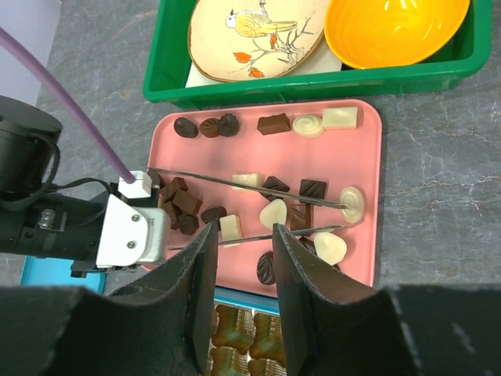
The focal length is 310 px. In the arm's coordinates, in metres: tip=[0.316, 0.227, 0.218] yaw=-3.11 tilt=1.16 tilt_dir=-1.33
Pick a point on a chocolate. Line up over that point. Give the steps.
Chocolate: pixel (274, 124)
Going straight down, the gripper lands at: (325, 248)
Error right in the picture ≈ -0.048 m
Error up in the picture ≈ 0.143 m
Picture right, in the arm's axes = (cos(yaw), sin(yaw)) = (cos(-3.11), sin(-3.11)) = (-1.000, -0.032)
Picture up, in the arm's axes = (-sin(yaw), cos(yaw)) = (0.032, -1.000)
Move = error right · picture right + error up · picture up = -0.048 · (-1.000, -0.032) + 0.143 · (0.032, -1.000) = (0.053, -0.141) m
New position = tip + move = (0.316, 0.227) + (0.053, -0.141) = (0.369, 0.086) m
Length of the move = √(0.053² + (-0.141)²) = 0.151 m
Lined up before moving (within 0.02 m)? 0.151 ≥ 0.02, so no
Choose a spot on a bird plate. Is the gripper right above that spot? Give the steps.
Bird plate: pixel (240, 39)
Going straight down, the gripper lands at: (325, 248)
Error right in the picture ≈ -0.087 m
Error up in the picture ≈ 0.269 m
Picture right, in the arm's axes = (cos(yaw), sin(yaw)) = (cos(-3.11), sin(-3.11)) = (-1.000, -0.032)
Picture up, in the arm's axes = (-sin(yaw), cos(yaw)) = (0.032, -1.000)
Move = error right · picture right + error up · picture up = -0.087 · (-1.000, -0.032) + 0.269 · (0.032, -1.000) = (0.096, -0.266) m
New position = tip + move = (0.316, 0.227) + (0.096, -0.266) = (0.412, -0.039) m
Length of the move = √(0.096² + (-0.266)²) = 0.283 m
Lined up (within 0.02 m)? 0.283 ≥ 0.02, so no
